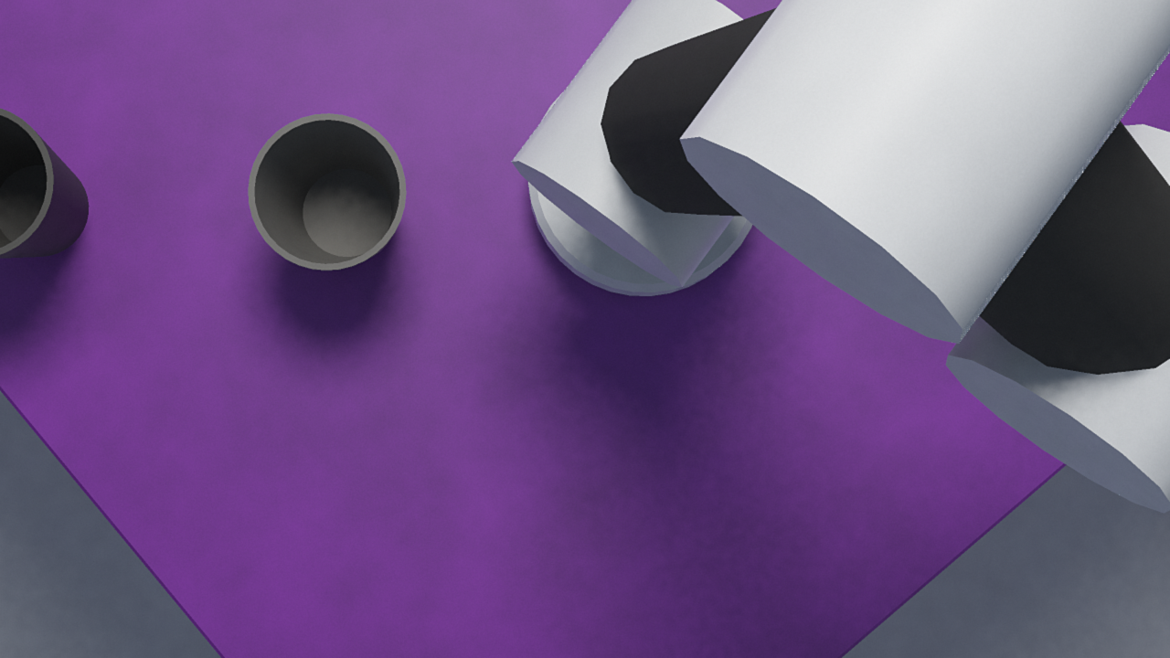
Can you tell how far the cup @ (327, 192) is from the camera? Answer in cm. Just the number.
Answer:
90.7
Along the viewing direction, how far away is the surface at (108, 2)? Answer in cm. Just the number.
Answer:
91.3
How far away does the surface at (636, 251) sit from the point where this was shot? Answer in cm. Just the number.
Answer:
74.4
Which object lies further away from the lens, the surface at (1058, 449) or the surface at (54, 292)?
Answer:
surface at (54, 292)
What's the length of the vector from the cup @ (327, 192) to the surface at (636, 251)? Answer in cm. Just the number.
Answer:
22.9
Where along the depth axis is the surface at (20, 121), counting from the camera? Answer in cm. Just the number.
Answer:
80.3
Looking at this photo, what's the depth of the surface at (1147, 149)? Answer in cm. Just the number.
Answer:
57.7
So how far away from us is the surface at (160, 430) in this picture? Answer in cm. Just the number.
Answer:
90.2
